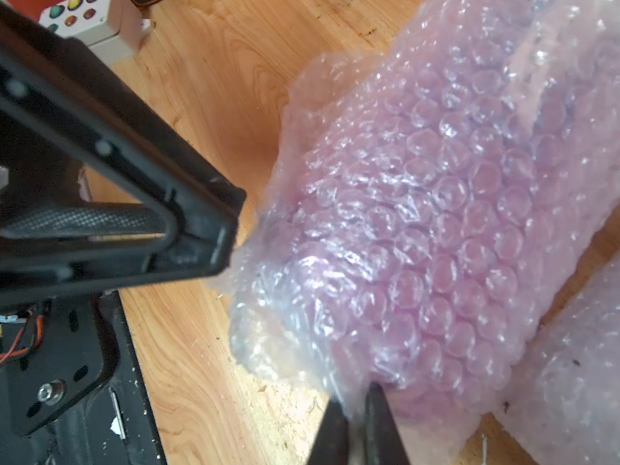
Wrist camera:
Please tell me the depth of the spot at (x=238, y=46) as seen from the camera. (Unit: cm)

Maybe 31.1 cm.

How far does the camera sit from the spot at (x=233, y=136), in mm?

Close to 276 mm.

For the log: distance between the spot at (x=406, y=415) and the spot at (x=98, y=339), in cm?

Roughly 22.1 cm.

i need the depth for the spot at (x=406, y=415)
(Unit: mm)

The spot at (x=406, y=415) sits about 104 mm away.

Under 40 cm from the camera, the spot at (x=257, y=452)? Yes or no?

yes

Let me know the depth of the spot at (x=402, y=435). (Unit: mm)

Around 106 mm.

